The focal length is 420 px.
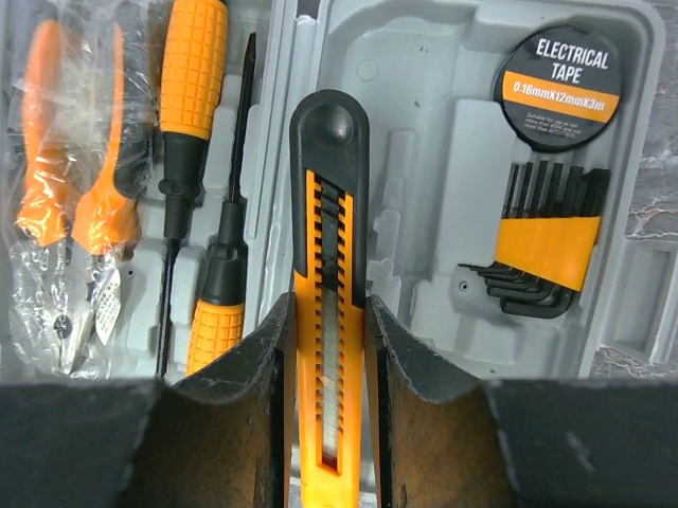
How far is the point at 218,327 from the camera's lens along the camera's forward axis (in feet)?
0.549

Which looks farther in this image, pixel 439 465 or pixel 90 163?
pixel 90 163

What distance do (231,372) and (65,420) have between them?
0.050 meters

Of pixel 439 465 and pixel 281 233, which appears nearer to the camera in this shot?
pixel 439 465

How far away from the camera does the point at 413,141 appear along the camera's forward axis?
16.8 cm

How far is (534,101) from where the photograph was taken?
0.152 meters

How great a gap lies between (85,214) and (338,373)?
0.391 ft

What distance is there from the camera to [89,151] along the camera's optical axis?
0.536 feet

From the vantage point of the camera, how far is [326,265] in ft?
0.450

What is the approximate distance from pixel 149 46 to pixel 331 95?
8.3 cm

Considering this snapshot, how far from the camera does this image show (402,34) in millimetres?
165

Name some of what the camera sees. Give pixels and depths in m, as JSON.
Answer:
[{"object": "orange-and-black utility knife", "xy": [328, 212], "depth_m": 0.133}]

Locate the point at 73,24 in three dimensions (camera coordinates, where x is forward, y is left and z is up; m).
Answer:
(0.158, 0.101, 0.089)

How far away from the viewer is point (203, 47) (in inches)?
6.14

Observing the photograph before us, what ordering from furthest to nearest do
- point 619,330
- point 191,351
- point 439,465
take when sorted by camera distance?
point 191,351
point 619,330
point 439,465

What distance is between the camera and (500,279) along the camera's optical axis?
0.164 m

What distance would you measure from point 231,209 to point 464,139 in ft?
0.310

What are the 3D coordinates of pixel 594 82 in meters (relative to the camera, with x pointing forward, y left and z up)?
(0.150, -0.094, 0.063)
